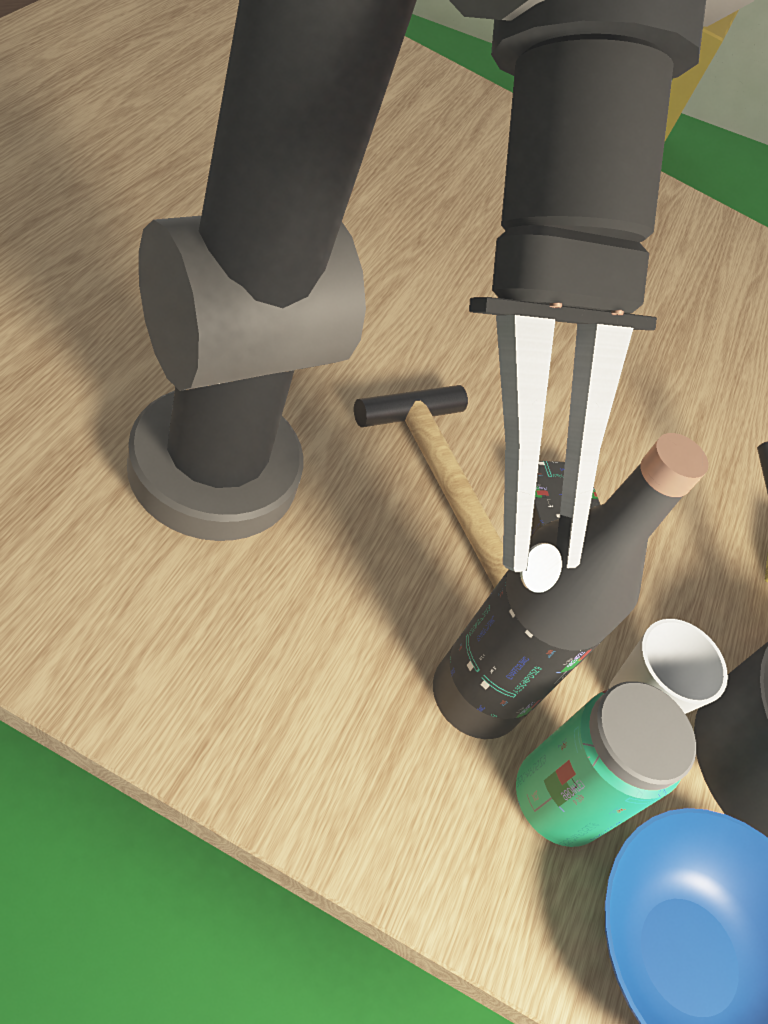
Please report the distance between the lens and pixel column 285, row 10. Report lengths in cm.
41
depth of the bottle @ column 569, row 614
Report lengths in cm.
53
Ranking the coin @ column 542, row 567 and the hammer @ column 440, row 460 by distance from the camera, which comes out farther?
hammer
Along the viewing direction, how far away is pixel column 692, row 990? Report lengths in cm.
61
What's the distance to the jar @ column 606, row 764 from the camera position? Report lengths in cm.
56
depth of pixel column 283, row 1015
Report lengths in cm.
109
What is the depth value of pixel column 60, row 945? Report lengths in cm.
107
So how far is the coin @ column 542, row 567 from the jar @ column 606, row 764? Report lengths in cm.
22
